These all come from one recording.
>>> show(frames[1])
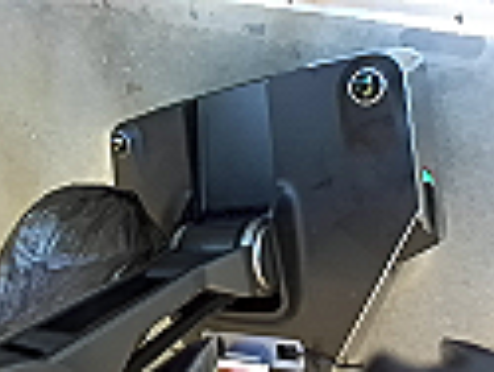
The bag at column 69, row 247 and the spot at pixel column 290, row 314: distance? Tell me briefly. roughly 0.325 m
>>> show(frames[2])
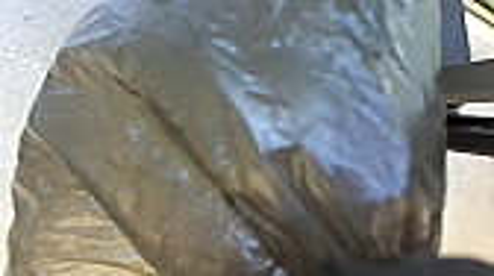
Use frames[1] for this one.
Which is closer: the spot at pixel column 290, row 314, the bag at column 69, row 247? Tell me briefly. It's the bag at column 69, row 247.
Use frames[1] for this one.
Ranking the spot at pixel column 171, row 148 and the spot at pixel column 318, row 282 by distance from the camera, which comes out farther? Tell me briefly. It's the spot at pixel column 171, row 148.
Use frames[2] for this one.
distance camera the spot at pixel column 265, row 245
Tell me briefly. 0.123 m or so.
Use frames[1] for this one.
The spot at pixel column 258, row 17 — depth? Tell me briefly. 0.862 m.
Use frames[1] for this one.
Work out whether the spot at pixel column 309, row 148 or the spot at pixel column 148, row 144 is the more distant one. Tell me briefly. That's the spot at pixel column 148, row 144.
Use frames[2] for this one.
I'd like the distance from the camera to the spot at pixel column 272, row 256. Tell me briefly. That's 0.123 m.
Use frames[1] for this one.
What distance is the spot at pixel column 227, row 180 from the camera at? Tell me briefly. Roughly 0.655 m.
